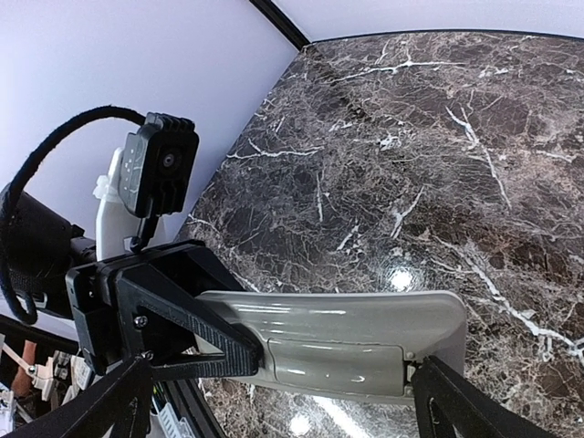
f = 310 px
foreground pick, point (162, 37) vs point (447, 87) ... point (447, 87)
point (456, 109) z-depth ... 34.3 cm
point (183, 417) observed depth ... 42.1 cm
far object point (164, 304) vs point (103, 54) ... point (103, 54)
